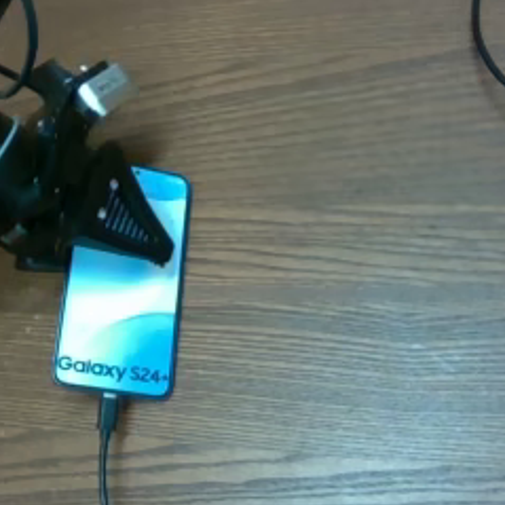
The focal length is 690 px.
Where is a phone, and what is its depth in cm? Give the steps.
Pixel: (125, 292)
Endpoints: (71, 274), (180, 287)
Size in pixels = √((180 − 71)² + (287 − 274)²) = 110 px
Actual size ≈ 7.2 cm
Depth = focal length × actual size ÷ size in pixels = 690 × 7.2 ÷ 110 = 45.2 cm
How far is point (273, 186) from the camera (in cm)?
46.9
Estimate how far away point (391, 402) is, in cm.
40.6
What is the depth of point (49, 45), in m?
0.565
